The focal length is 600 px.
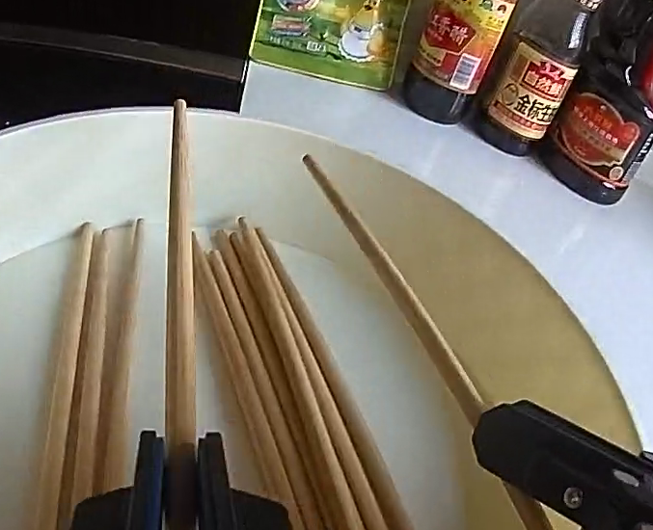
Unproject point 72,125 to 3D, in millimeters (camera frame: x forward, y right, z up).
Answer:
(207, -95, 55)

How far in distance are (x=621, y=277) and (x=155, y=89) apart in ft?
1.27

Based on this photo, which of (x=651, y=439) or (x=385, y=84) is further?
(x=385, y=84)

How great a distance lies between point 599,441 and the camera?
138 millimetres

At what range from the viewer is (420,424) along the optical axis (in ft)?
0.77

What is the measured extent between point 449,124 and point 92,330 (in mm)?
392

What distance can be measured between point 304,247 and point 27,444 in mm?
155

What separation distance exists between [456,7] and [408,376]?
0.32 metres

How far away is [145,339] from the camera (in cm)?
21.6

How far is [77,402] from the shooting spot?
186mm

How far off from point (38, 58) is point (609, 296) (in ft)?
1.53

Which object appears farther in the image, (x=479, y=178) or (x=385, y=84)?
(x=385, y=84)

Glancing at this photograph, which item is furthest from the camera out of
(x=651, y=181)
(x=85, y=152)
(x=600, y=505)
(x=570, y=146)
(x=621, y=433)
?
(x=651, y=181)

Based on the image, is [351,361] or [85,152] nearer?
[85,152]

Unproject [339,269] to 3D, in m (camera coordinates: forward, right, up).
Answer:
(0.279, 0.006, -0.002)

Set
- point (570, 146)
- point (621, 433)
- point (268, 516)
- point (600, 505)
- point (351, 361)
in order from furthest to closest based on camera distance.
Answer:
point (570, 146), point (351, 361), point (621, 433), point (600, 505), point (268, 516)

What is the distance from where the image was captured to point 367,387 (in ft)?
0.78

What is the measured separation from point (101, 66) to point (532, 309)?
0.35m

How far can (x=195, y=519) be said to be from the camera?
0.10m

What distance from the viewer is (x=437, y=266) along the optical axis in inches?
10.37

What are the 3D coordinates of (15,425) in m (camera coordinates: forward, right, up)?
(0.172, -0.102, -0.054)

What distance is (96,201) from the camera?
236mm

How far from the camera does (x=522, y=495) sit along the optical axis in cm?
14.9
